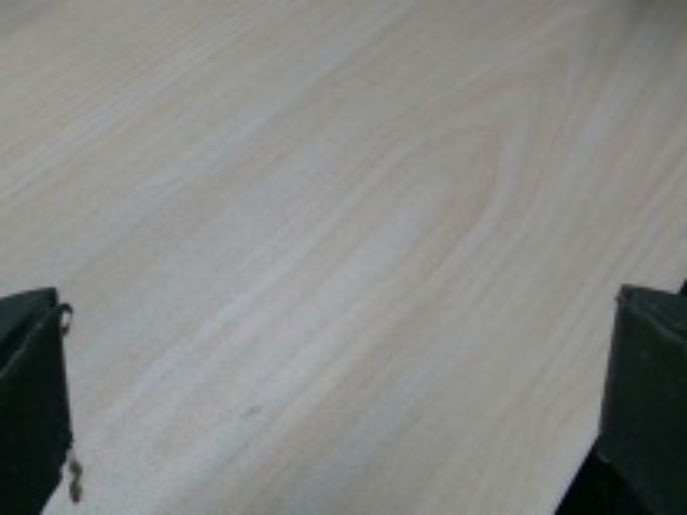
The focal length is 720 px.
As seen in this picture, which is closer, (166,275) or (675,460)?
(675,460)

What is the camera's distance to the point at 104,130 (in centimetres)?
18.2

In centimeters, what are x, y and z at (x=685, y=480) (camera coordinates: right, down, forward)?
(3.7, 2.5, 8.2)

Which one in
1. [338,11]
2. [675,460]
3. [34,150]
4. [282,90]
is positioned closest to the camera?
[675,460]

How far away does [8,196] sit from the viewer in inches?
6.49

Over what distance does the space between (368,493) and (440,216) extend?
0.247ft

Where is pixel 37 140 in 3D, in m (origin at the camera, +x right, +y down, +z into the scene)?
(-0.078, -0.030, 0.177)

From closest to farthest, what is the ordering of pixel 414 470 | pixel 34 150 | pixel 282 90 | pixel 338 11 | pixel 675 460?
pixel 675 460, pixel 414 470, pixel 34 150, pixel 282 90, pixel 338 11

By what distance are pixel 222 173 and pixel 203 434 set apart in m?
0.070

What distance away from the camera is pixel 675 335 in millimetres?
83

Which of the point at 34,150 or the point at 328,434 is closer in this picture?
the point at 328,434

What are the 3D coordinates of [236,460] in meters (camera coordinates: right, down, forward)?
(-0.021, 0.040, 0.137)

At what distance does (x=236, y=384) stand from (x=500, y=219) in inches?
3.23

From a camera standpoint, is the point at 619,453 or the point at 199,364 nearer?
the point at 619,453

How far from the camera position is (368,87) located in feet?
0.687

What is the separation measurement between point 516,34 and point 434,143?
0.062 metres

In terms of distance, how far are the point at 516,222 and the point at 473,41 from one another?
74mm

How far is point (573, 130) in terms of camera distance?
0.213 m

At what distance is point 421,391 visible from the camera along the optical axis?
0.154m

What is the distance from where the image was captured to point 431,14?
23.6cm

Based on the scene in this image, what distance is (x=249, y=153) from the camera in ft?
0.611

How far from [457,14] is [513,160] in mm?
65

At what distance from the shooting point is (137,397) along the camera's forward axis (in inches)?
5.55
